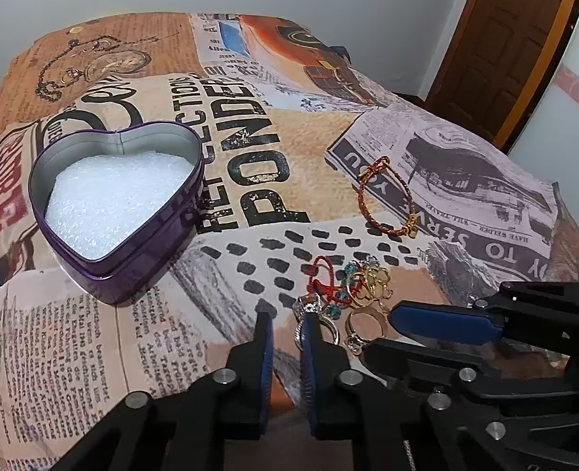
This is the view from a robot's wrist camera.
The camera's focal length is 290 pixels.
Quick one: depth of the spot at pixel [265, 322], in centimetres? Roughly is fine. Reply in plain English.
The spot at pixel [265, 322] sits 11 cm from the camera.
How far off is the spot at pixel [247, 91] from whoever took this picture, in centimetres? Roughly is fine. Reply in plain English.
The spot at pixel [247, 91] lies at roughly 24 cm from the camera.
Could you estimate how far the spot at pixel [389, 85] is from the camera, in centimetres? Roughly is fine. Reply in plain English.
The range from the camera to the spot at pixel [389, 85] is 178 cm.
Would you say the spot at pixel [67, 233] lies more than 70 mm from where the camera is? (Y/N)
Y.
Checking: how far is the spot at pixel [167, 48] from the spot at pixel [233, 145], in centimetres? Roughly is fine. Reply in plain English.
From the spot at pixel [167, 48] to the spot at pixel [233, 145] it is 44 cm.
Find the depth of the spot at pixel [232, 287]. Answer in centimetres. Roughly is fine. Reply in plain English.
Relative to the camera, the spot at pixel [232, 287] sits at a depth of 13 cm.
